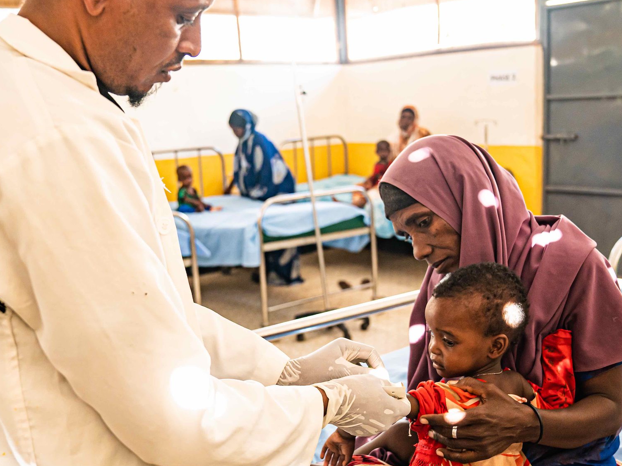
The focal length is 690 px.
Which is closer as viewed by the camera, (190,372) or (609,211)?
(190,372)

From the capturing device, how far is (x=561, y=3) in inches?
270

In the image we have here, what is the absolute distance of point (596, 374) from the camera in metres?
1.59

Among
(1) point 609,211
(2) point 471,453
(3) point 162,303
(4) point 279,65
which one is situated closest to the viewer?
(3) point 162,303

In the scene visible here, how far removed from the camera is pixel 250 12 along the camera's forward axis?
8429 mm

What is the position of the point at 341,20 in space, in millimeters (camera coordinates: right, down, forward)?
(400, -2749, 9220)

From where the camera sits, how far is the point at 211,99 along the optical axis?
8.07m

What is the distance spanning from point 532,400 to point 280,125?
24.4ft

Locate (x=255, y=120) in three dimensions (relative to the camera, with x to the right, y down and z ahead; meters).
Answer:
(-0.55, -1.12, 7.05)

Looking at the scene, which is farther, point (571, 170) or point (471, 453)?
point (571, 170)

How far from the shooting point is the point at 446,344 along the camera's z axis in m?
1.58

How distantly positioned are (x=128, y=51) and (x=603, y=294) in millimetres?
1184

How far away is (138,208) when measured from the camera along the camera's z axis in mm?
942

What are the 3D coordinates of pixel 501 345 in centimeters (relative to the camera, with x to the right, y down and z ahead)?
(43, 26, 155)

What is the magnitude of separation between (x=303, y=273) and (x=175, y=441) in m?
6.48

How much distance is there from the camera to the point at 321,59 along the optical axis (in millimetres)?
9167

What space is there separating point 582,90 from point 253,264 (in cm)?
373

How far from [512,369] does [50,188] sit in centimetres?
117

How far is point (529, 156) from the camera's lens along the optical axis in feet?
23.7

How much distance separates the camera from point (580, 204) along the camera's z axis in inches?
276

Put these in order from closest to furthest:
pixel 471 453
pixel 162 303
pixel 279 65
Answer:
pixel 162 303 < pixel 471 453 < pixel 279 65

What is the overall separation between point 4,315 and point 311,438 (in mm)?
488

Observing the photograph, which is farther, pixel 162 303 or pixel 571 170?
pixel 571 170
